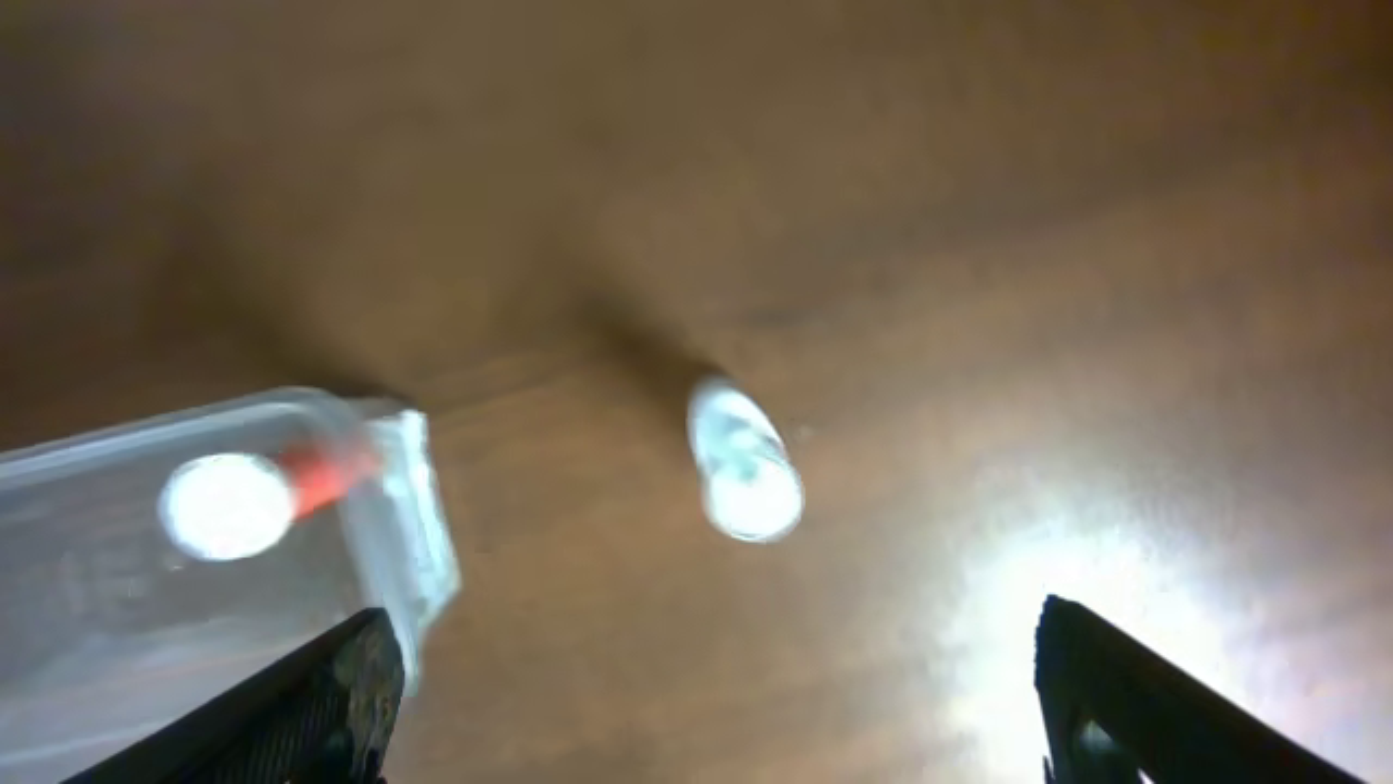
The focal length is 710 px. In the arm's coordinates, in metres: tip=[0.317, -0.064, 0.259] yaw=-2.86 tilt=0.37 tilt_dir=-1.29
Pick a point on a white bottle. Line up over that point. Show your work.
White bottle: pixel (743, 462)
Going straight down, the gripper lands at: (693, 456)
Gap right in the picture ≈ 0.016 m
Gap up in the picture ≈ 0.003 m
Picture right, in the arm's axes = (cos(yaw), sin(yaw)) = (cos(-2.86), sin(-2.86)) = (-0.961, -0.278)
Picture up, in the arm's axes = (-sin(yaw), cos(yaw)) = (0.278, -0.961)
Move = gap right × picture right + gap up × picture up = 0.016 × (-0.961, -0.278) + 0.003 × (0.278, -0.961) = (-0.015, -0.007) m
Target = tip + move = (0.317, -0.064) + (-0.015, -0.007) = (0.302, -0.071) m
Distance to move = √((-0.015)² + (-0.007)²) = 0.017 m
Lined up before moving (within 0.02 m)? 0.017 < 0.02, so yes
